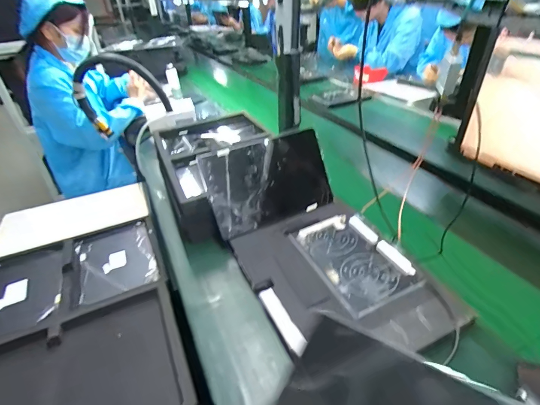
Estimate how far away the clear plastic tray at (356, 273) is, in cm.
56.5
